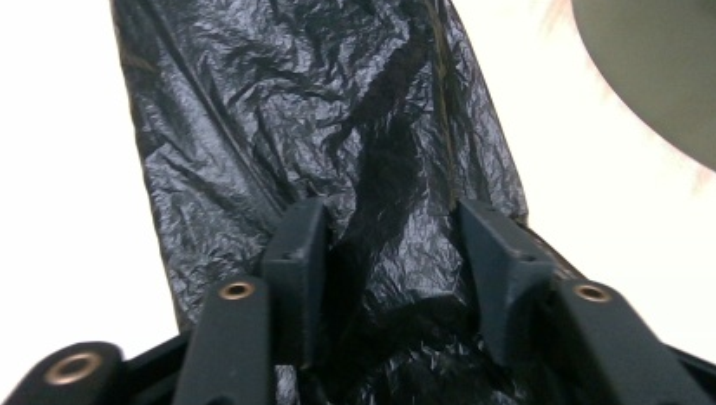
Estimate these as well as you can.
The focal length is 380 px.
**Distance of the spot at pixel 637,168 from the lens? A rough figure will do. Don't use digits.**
twelve centimetres

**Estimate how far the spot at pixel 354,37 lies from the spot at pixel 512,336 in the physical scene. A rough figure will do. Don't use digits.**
ten centimetres

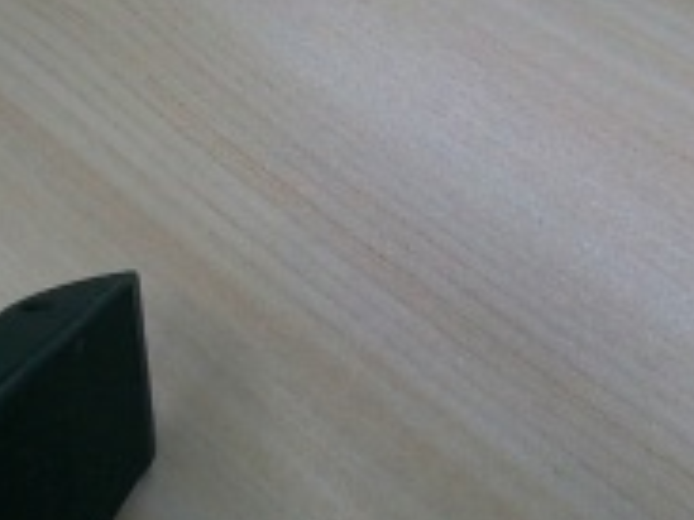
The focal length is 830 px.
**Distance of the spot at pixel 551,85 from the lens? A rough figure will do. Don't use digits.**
twelve centimetres

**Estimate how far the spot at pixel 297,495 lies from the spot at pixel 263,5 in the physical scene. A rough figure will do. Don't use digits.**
eight centimetres

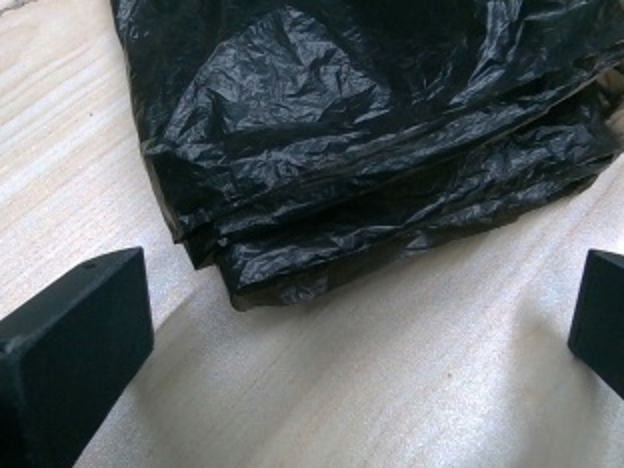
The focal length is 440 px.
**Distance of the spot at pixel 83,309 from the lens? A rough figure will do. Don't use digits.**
six centimetres

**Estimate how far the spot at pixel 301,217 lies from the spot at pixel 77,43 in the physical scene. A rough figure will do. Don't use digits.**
twelve centimetres

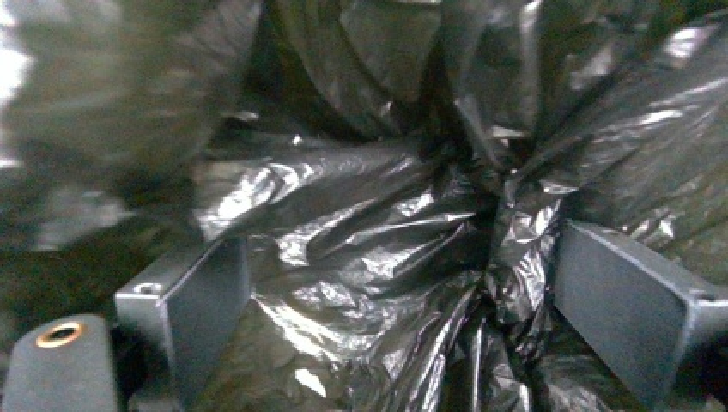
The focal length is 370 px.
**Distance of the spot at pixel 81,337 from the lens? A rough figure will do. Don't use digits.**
six centimetres

